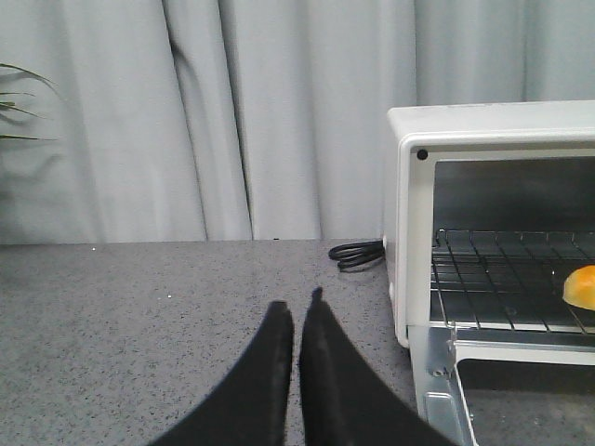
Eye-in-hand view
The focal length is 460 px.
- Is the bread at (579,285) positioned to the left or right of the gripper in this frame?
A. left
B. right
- B. right
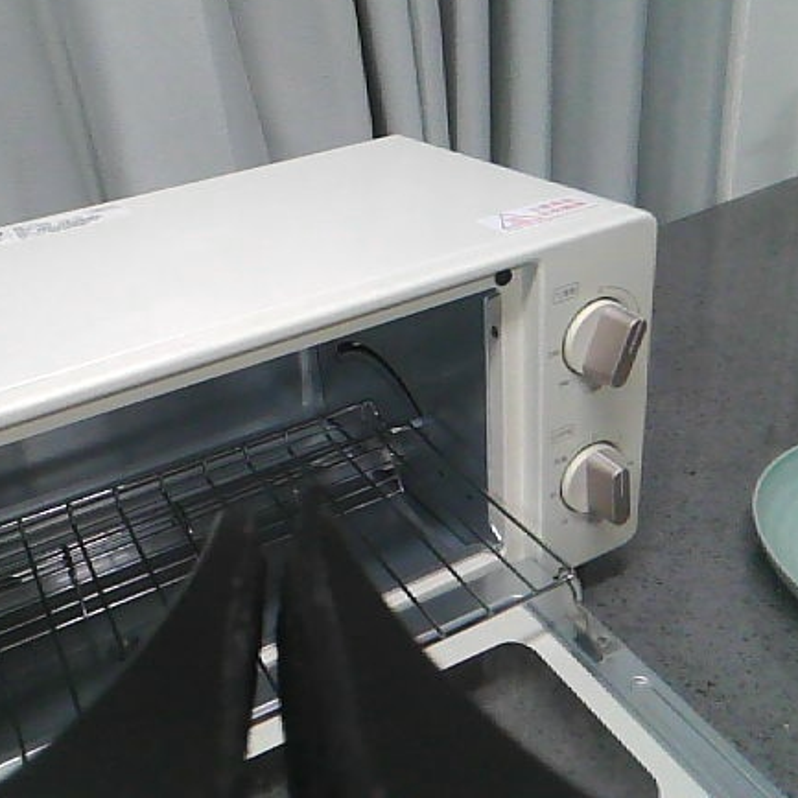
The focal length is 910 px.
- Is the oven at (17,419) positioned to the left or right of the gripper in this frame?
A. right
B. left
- B. left
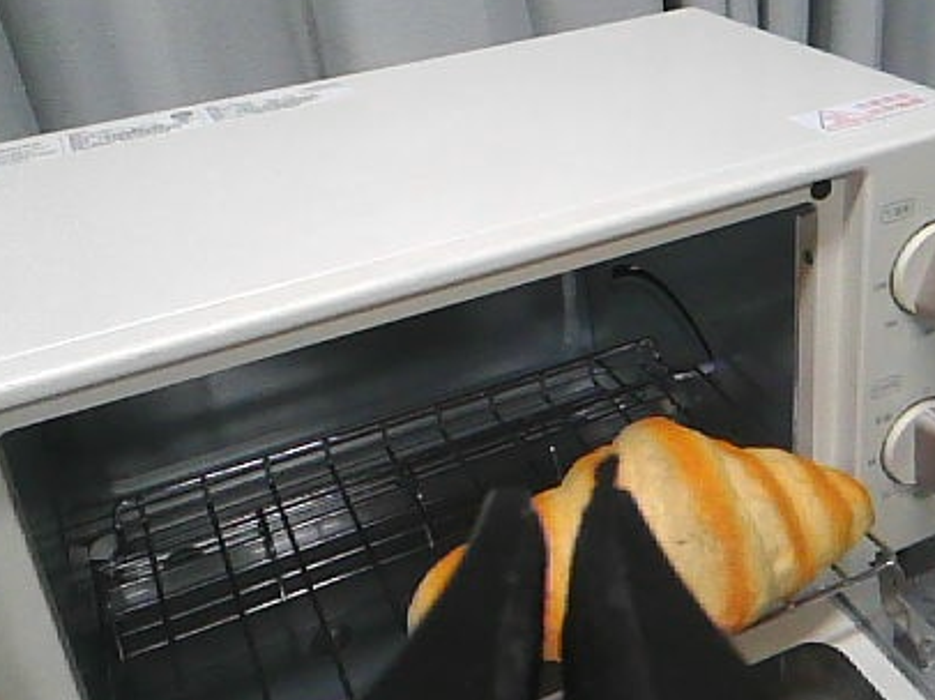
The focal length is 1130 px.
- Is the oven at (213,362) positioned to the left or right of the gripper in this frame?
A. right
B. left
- B. left
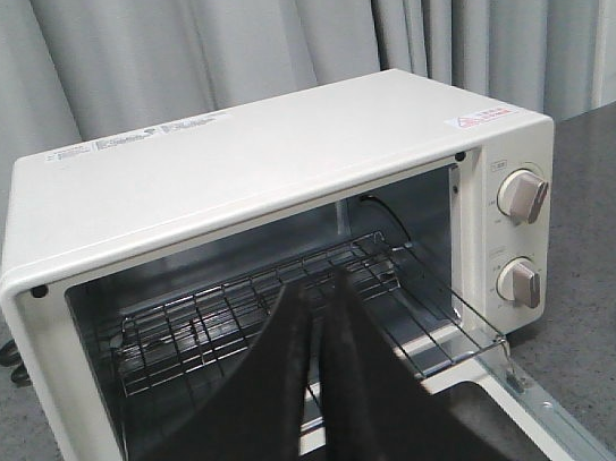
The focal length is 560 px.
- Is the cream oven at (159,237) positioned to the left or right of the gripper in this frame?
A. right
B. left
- B. left
